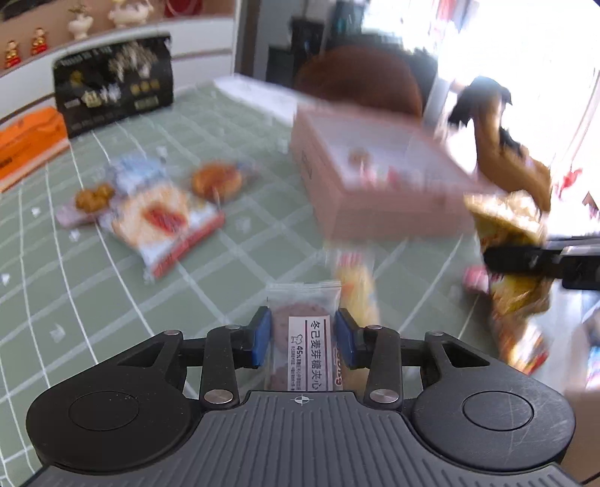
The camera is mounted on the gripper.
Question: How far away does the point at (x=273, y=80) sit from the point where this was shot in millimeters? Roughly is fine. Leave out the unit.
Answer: 2085

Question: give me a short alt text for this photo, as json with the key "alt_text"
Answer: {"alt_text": "gripper reaching for a packaged snack on a green checked tablecloth, with a pink box and more snacks behind"}

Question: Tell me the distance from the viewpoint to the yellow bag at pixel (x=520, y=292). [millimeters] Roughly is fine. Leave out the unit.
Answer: 163

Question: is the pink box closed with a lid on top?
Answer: no, it's open

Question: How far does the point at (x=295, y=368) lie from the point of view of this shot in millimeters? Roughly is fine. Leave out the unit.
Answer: 129

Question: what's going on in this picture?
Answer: a black gripper with blue-tipped fingers is at a small clear packet with a white label, on a green checked tablecloth with other packaged snacks and an open pink box, while another gripper holds a shiny gold pack on the right.

